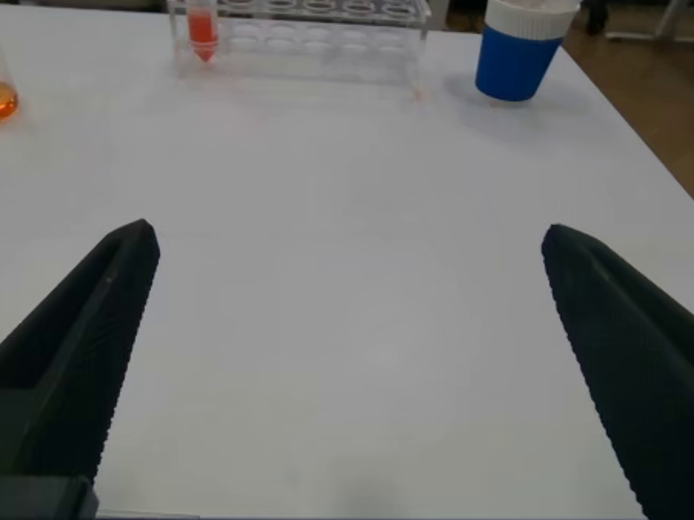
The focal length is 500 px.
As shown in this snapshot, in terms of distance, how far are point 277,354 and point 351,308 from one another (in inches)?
2.10

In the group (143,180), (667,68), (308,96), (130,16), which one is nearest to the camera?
(143,180)

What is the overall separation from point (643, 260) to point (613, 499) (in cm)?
17.4

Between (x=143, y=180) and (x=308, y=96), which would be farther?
(x=308, y=96)

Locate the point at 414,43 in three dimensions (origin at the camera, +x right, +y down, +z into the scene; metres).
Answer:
(0.065, -0.210, 0.490)

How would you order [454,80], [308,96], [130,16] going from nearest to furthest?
1. [308,96]
2. [454,80]
3. [130,16]

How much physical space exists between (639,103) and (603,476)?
2449mm

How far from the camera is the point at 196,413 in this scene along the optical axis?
23.6 cm

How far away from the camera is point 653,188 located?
407 millimetres

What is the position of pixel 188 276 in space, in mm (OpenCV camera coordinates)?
(-97, 10, 299)

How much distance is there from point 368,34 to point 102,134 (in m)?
0.262

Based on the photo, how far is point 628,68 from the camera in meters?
2.534

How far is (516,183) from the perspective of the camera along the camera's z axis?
398mm

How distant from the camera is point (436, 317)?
293 mm

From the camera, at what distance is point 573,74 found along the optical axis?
557mm

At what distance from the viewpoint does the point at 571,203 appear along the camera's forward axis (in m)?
0.384

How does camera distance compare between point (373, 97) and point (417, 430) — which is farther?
point (373, 97)

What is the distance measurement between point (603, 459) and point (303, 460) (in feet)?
0.466

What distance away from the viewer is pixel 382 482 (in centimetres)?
22.3

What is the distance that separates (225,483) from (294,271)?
0.133m

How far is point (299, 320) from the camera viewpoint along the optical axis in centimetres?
28.3

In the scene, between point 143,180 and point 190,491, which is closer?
point 190,491

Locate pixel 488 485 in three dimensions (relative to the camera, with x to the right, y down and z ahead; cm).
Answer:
(6.3, 10.1, 22.7)
